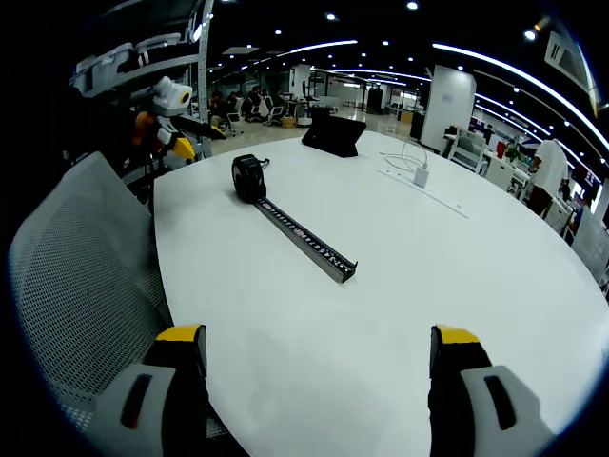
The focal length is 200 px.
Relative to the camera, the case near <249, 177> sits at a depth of 35.3 centimeters.
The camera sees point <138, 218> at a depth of 29.5 centimeters.
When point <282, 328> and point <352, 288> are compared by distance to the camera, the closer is point <282, 328>.
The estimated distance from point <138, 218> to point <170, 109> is 22.2 centimeters.
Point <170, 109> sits 25.3 centimeters from the camera.
